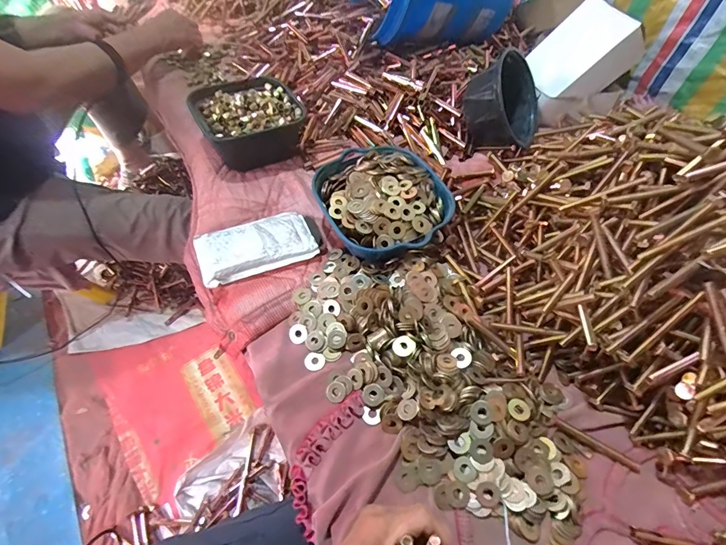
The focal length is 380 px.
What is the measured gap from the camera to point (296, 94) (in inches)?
30.27

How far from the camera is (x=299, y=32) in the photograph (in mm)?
858

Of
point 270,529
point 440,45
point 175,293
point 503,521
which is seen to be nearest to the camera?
point 503,521

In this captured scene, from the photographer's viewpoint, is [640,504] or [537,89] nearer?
[640,504]

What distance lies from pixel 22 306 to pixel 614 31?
58.48 inches

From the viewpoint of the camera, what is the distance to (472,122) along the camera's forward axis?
702mm

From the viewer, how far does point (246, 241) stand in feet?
1.794

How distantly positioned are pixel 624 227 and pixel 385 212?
302mm

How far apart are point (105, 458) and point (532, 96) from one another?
1.156 m

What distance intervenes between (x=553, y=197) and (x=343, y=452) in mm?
453

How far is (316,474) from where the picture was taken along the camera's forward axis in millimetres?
416

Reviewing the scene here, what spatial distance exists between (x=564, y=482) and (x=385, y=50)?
0.816 metres

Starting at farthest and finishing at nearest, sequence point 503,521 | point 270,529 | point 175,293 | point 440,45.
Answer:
point 175,293 > point 440,45 > point 270,529 > point 503,521

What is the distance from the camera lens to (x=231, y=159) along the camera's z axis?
626 mm

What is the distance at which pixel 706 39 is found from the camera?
73.9 centimetres

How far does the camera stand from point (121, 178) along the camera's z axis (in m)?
1.205

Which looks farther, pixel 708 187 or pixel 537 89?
pixel 537 89

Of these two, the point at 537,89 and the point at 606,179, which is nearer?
the point at 606,179

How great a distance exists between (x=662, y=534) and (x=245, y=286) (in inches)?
21.89

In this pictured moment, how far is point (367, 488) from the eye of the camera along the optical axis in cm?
39.8

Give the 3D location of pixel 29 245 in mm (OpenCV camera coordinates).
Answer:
(-642, -52, 728)

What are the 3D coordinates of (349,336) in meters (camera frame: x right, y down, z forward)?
(-0.018, 0.083, 0.494)

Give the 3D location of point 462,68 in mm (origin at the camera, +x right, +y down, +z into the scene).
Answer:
(202, -416, 771)
